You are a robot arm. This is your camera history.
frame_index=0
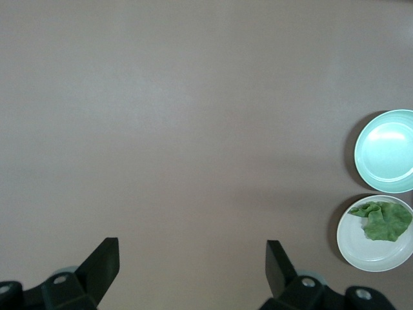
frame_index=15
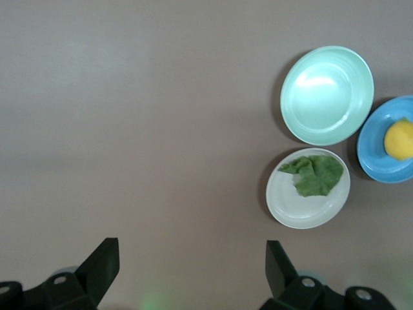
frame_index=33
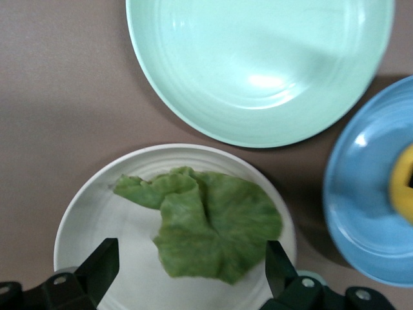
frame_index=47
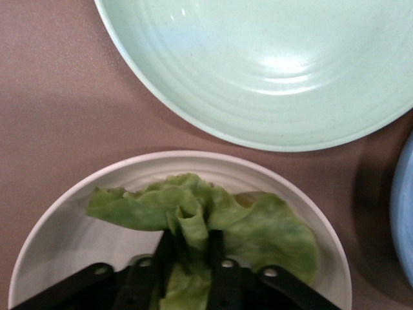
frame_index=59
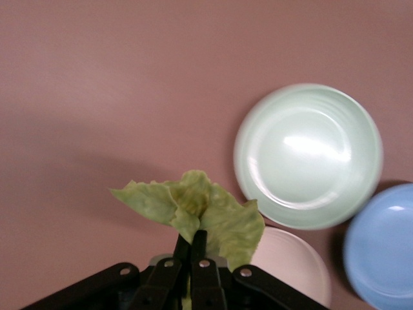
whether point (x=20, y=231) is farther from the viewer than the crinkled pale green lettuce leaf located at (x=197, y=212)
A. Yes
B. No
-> A
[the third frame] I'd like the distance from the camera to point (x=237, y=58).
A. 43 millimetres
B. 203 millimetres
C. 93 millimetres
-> B
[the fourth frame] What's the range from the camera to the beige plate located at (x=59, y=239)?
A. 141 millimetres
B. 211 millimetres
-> A
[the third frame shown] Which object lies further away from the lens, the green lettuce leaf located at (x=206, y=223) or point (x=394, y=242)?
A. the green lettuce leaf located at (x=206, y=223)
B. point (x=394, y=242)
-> B
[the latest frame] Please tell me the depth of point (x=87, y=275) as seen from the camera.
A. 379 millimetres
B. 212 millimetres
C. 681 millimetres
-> A
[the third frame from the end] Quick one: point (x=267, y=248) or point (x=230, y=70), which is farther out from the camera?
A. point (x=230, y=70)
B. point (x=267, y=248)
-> A
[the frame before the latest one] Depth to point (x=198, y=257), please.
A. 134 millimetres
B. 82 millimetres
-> A
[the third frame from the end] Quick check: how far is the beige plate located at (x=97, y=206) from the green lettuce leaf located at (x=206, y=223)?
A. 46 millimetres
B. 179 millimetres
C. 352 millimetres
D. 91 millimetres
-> D
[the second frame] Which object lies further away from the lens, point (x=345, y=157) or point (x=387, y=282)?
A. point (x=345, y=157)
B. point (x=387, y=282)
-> B
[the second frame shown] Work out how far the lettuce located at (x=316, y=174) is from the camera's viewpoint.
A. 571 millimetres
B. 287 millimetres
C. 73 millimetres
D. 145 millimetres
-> A
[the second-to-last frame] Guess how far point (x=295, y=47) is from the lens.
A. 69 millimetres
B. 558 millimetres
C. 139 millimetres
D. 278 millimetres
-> C
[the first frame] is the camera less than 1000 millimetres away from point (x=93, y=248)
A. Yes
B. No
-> A
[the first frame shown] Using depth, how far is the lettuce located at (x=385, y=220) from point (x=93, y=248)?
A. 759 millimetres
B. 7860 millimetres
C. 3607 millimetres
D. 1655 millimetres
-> A
